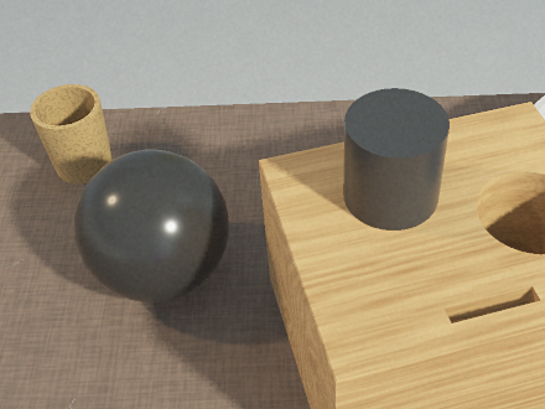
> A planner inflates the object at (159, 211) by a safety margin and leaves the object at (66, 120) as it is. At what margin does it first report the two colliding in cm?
Approximately 4.0 centimeters
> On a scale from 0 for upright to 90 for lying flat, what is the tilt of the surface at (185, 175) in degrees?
Approximately 55 deg
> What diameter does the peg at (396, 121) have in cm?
Approximately 3.5 centimeters
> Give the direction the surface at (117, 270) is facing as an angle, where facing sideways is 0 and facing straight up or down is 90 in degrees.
Approximately 13 deg
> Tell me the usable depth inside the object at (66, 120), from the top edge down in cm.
Approximately 3.7 centimeters
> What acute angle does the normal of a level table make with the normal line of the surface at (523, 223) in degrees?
Approximately 90 deg
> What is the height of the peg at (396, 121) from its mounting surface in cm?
Approximately 3.6 centimeters
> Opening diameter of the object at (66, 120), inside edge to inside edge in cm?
Approximately 2.9 centimeters
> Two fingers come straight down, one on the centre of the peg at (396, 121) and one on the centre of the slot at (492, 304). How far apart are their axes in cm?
Approximately 5.8 centimeters
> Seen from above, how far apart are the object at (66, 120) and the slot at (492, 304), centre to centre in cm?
Approximately 23.4 centimeters
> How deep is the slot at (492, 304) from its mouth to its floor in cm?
Approximately 0.9 centimeters
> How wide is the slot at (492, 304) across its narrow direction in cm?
Approximately 0.6 centimeters
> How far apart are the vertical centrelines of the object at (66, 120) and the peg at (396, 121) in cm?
Approximately 18.1 centimeters
